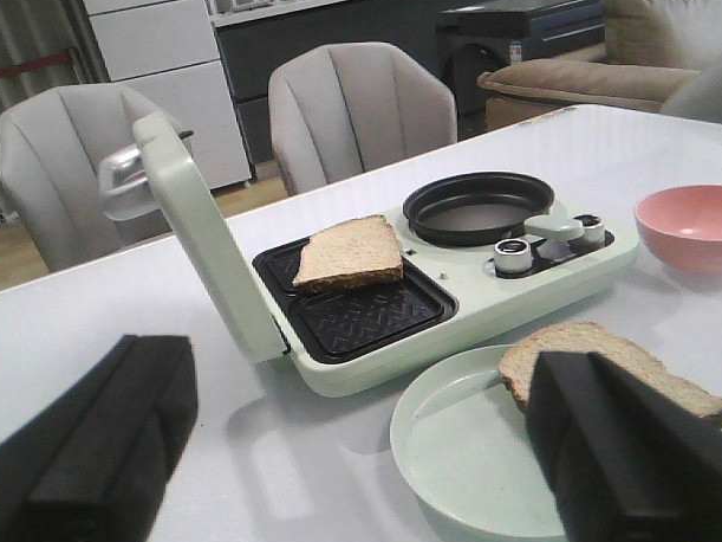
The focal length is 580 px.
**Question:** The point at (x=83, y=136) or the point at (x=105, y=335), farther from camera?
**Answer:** The point at (x=83, y=136), it's more distant.

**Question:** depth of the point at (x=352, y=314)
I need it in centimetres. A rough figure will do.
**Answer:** Close to 52 cm.

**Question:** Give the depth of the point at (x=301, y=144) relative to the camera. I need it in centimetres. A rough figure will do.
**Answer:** Estimated at 139 cm.

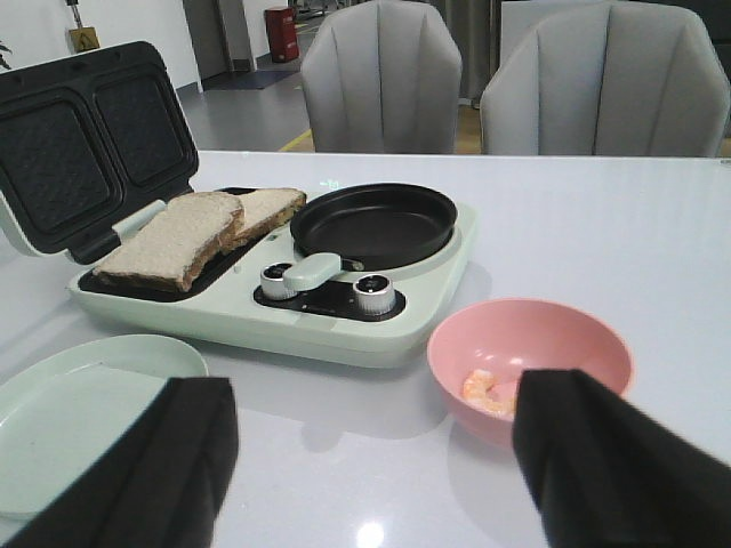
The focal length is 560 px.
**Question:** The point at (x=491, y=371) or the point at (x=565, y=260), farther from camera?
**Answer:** The point at (x=565, y=260), it's more distant.

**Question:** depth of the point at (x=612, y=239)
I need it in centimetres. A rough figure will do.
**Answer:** Close to 63 cm.

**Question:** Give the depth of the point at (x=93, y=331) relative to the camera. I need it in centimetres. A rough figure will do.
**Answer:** Estimated at 57 cm.

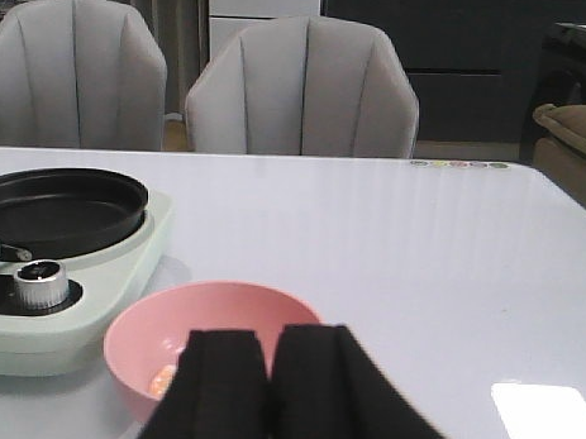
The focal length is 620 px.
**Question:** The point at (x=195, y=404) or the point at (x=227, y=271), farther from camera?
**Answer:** The point at (x=227, y=271), it's more distant.

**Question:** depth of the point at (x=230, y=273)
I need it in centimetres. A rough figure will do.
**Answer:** Close to 57 cm.

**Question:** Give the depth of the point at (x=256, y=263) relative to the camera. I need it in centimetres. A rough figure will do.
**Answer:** Estimated at 59 cm.

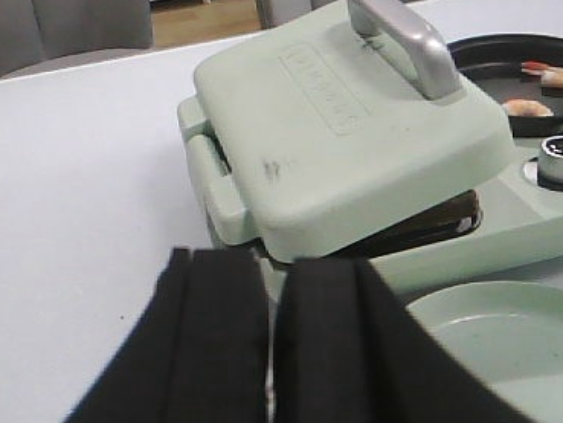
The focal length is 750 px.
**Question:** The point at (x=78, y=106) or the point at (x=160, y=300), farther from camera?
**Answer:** The point at (x=78, y=106), it's more distant.

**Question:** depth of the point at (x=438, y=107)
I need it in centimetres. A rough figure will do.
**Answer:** Close to 46 cm.

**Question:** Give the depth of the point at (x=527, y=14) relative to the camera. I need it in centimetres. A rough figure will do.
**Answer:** Estimated at 93 cm.

